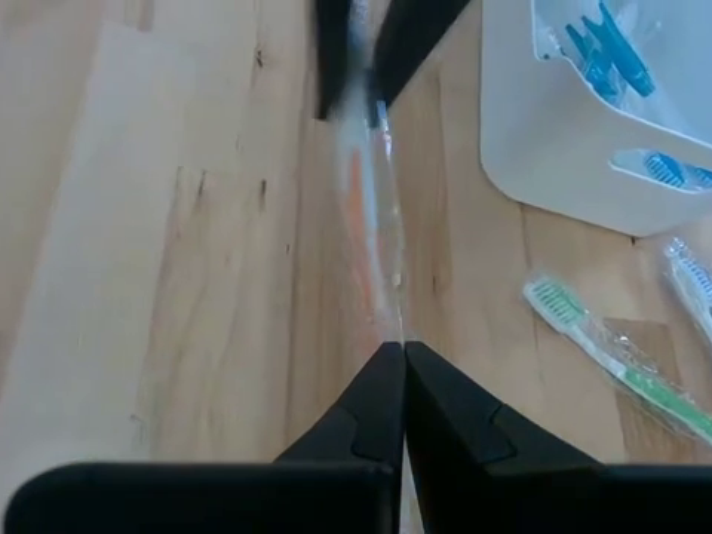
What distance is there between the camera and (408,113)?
263mm

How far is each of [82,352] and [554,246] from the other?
0.23m

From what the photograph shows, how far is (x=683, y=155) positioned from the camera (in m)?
0.20

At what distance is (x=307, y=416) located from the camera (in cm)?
19.0

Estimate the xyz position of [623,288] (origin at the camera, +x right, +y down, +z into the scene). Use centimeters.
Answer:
(14.9, 1.2, 26.4)

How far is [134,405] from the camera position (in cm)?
17.4

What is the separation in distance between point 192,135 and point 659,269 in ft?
0.87

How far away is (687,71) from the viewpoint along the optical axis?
299 millimetres

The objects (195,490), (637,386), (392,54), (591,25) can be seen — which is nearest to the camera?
(195,490)

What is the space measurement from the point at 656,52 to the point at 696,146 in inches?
6.87

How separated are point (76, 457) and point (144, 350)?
4.1cm

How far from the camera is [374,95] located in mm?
130

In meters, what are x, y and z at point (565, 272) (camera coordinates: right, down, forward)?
(0.113, 0.003, 0.256)

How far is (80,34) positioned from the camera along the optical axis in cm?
22.2

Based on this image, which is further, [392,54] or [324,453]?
[392,54]

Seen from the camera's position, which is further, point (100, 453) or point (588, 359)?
point (588, 359)

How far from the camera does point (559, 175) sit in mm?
233

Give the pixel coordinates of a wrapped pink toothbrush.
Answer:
(370,223)
